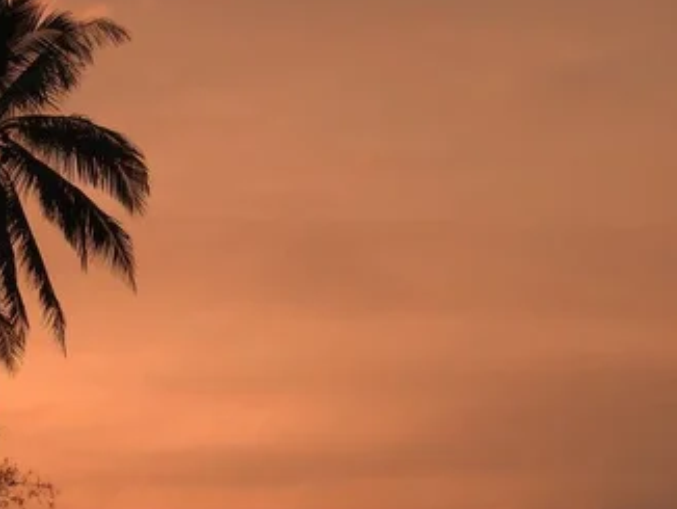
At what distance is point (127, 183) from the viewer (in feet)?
146

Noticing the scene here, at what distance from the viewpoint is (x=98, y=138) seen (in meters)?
44.2

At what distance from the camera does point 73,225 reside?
43871mm

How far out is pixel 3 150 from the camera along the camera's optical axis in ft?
144

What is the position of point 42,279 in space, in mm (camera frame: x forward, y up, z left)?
(43852, -558, 6655)

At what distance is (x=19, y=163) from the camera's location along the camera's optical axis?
43.7 m

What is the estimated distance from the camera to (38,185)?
1717 inches

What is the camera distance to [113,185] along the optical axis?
4439cm

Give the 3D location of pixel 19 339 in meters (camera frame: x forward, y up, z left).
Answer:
(46.14, -2.01, 7.55)

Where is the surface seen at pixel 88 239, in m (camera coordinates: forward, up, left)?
(43.97, 0.33, 5.64)

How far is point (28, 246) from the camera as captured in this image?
143ft

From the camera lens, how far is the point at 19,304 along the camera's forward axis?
143ft
